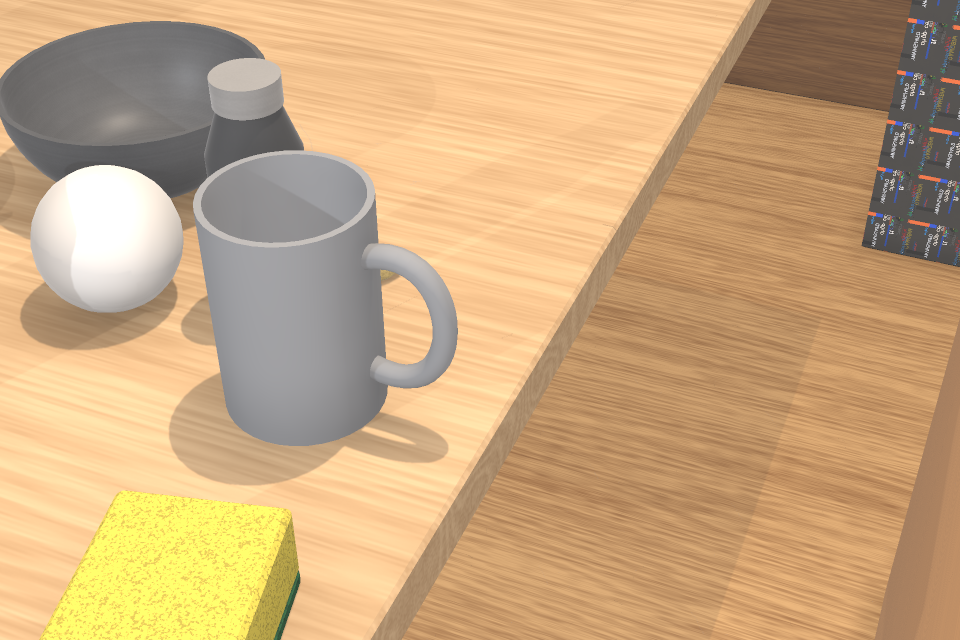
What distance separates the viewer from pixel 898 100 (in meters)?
2.00

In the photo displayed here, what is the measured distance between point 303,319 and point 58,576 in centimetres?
12.9

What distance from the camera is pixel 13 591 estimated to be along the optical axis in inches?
18.66

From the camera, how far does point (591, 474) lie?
1.75 metres

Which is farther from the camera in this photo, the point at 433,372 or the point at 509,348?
the point at 509,348

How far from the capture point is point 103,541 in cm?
44.3

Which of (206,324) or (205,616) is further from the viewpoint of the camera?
(206,324)

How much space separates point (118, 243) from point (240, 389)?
0.306 feet

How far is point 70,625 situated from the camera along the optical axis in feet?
1.36

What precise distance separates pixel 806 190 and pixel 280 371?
6.342 feet

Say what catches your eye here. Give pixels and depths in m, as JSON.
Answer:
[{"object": "ball", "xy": [106, 239], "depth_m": 0.562}]

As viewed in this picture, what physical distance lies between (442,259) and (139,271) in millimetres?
146

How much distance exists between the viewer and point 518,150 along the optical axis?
720mm

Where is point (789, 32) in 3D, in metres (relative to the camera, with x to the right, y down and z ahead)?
(0.594, -0.552, 2.517)

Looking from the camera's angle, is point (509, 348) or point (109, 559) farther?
point (509, 348)

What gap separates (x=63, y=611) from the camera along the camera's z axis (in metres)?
0.42

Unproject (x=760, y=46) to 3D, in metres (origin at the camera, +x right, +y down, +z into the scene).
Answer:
(0.547, -0.534, 2.556)

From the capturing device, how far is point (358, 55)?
2.667 ft
